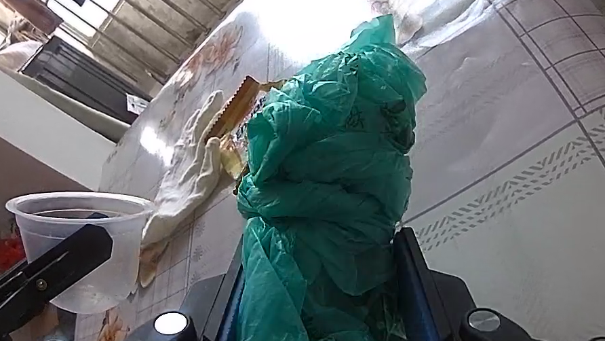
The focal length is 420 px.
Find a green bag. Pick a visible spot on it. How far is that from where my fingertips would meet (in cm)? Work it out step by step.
Where the fingertips would meet: at (327, 257), depth: about 12.9 cm
Green bag: at (326, 185), depth: about 10.4 cm
Ahead = object depth - fingertip depth = 10.4 - 12.9 = -2.5 cm
Right of the fingertips: about -0.1 cm
Down from the fingertips: about -2.5 cm
Total distance = sqrt(ahead^2 + right^2 + down^2) = sqrt((-2.5)^2 + (-0.1)^2 + (-2.5)^2) = 3.5 cm
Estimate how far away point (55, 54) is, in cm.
163.5
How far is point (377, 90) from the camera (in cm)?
10.9
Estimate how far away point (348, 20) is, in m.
0.34
